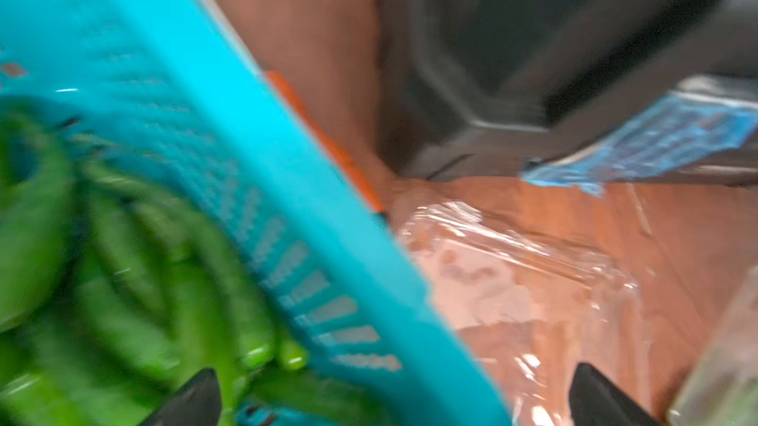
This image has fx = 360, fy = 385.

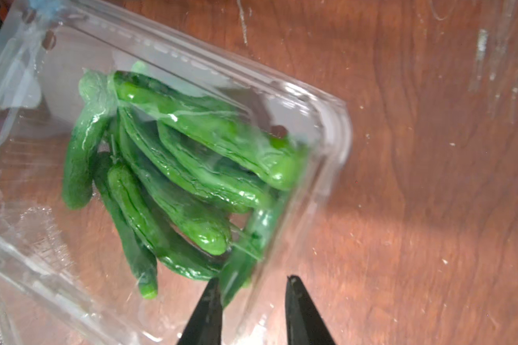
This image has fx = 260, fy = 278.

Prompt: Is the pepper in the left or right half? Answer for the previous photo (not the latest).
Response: Left.

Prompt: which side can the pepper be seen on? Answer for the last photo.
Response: Left.

